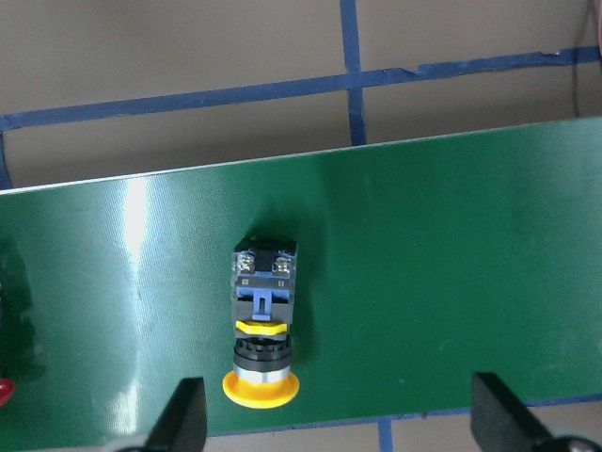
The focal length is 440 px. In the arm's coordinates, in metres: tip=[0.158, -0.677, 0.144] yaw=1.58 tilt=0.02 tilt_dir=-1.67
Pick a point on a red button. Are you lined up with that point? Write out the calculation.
Red button: at (7, 386)
Where the gripper would land: (328, 317)
Gap right in the picture ≈ -0.176 m
Gap up in the picture ≈ -0.034 m
Picture right, in the arm's axes = (cos(yaw), sin(yaw)) = (cos(1.58), sin(1.58)) = (-0.009, 1.000)
Picture up, in the arm's axes = (-sin(yaw), cos(yaw)) = (-1.000, -0.009)
Move = gap right × picture right + gap up × picture up = -0.176 × (-0.009, 1.000) + (-0.034) × (-1.000, -0.009) = (0.036, -0.176) m
Target = tip + move = (0.158, -0.677) + (0.036, -0.176) = (0.194, -0.853) m
Distance to move = √(0.036² + (-0.176)²) = 0.180 m
Lined up (within 0.02 m)? 0.180 ≥ 0.02, so no
